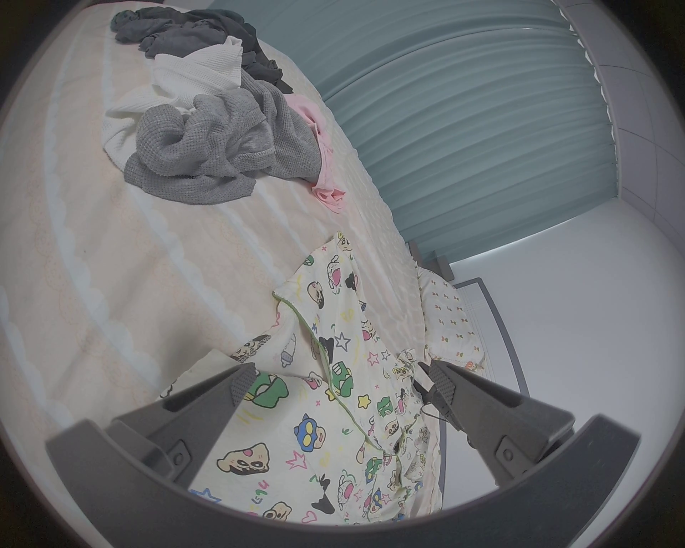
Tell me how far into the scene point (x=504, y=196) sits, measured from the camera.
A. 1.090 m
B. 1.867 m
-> A
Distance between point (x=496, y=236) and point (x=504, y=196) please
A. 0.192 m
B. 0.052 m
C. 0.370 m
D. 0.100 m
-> C
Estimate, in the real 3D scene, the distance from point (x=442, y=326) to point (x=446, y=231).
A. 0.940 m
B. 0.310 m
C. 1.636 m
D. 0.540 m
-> A
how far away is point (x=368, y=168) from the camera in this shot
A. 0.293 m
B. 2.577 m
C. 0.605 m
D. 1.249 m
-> D
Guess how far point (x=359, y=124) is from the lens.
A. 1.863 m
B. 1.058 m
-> B
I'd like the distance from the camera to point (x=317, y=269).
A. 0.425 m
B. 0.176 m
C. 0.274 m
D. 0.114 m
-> C
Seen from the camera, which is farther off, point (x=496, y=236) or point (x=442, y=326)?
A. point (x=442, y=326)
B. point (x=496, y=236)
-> B
